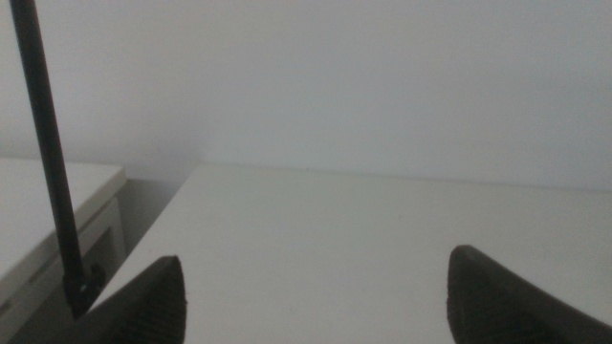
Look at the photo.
- The distance from the gripper fingertips to the thin dark rod near (48, 163) is what (millimeters)? Just the number.
= 377
